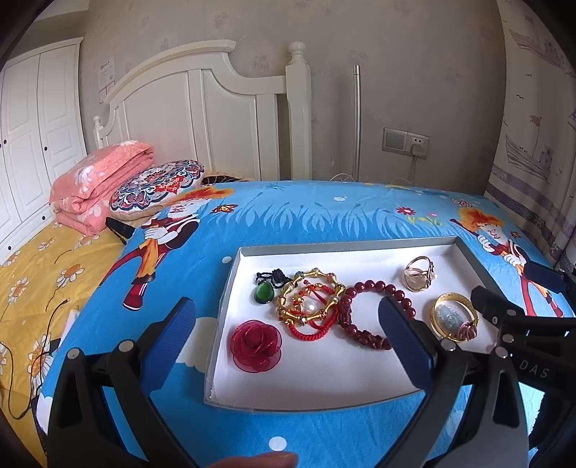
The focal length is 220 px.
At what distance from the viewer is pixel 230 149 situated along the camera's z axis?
85.4 cm

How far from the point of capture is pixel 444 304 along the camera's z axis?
0.625ft

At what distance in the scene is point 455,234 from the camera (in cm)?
30.3

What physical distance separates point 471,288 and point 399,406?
17.5cm

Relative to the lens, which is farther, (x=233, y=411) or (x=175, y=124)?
(x=175, y=124)

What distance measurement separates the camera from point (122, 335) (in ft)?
0.58

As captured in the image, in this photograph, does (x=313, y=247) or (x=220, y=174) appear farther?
(x=220, y=174)

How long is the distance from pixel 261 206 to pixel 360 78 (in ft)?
1.77

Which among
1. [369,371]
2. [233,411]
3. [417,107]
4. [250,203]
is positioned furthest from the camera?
[417,107]

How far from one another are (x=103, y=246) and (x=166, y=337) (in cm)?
83.8

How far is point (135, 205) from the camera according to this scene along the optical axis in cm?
55.2

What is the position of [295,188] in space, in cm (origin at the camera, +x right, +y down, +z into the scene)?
(1.7, -9.7, 44.1)

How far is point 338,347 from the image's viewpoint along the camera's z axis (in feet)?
0.56

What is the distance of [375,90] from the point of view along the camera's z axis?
604 mm

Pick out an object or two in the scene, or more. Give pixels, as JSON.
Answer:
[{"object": "red bead bracelet", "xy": [374, 288]}]

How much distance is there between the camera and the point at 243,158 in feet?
2.82

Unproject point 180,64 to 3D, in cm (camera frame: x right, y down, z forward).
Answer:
(-47.1, -75.7, 67.1)

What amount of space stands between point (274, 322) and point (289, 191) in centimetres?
29.2
